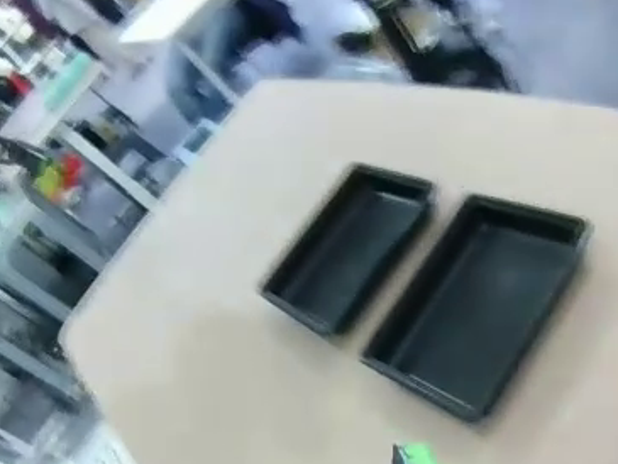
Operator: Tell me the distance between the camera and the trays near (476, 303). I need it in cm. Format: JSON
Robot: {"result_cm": 52.0}
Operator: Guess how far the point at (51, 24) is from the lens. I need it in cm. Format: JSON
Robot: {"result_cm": 470.6}
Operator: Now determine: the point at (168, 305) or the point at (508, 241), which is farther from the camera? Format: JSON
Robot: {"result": "point at (168, 305)"}
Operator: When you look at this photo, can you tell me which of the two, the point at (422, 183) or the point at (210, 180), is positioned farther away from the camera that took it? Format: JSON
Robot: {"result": "point at (210, 180)"}
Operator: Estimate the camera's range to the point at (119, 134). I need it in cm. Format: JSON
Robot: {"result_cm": 318.9}
